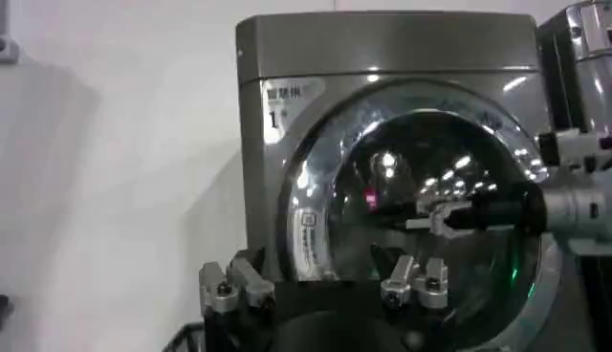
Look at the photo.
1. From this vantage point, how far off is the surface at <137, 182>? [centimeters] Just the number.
131.1
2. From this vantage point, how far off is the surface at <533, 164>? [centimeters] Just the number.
62.8
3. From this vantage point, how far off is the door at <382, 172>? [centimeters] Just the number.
63.1
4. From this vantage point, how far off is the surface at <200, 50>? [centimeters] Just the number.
140.8
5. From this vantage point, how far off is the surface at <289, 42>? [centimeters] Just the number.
62.3
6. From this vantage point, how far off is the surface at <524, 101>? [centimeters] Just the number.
67.8
